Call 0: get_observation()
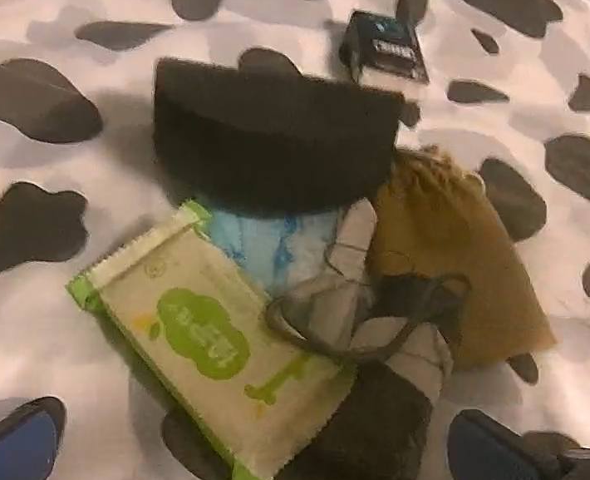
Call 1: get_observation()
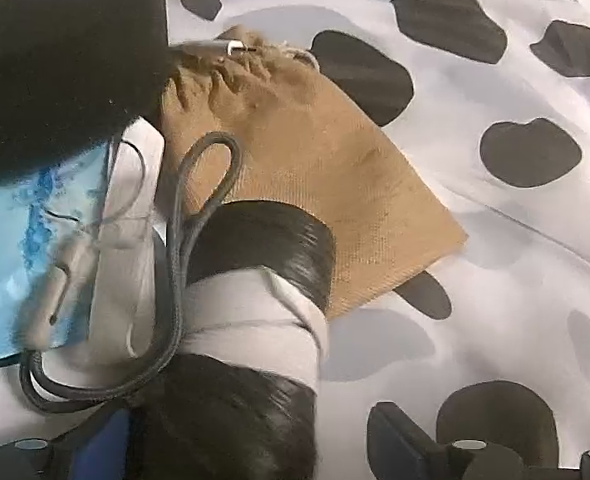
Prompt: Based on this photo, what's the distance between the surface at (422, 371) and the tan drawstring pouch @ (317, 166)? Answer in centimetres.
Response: 8.4 cm

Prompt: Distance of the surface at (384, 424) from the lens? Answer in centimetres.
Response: 12.8 cm

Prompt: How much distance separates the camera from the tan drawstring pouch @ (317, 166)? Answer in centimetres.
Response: 22.7 cm

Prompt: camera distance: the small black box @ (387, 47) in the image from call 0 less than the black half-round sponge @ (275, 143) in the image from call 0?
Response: no

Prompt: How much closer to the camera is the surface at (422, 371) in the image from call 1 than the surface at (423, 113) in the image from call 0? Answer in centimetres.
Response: 21.0 cm

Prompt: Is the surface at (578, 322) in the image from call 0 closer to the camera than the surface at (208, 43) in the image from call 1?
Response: no

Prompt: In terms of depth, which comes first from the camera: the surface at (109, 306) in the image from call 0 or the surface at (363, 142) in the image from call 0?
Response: the surface at (109, 306) in the image from call 0

